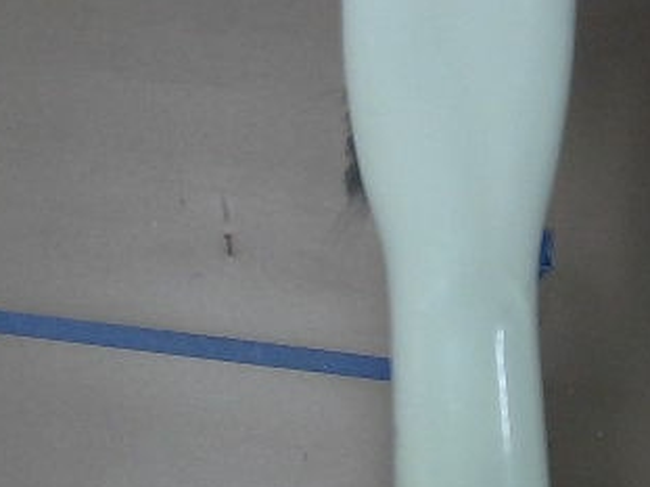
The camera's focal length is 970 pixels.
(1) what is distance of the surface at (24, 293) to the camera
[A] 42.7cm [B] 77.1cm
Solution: A
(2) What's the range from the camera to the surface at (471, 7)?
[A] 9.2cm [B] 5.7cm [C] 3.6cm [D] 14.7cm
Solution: D
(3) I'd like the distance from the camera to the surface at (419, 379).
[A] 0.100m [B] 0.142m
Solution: B
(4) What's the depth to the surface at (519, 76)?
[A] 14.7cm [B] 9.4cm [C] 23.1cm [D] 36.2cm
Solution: A
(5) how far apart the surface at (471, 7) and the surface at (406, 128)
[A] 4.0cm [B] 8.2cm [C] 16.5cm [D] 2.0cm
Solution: D
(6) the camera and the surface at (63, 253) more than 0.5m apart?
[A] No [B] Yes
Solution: A
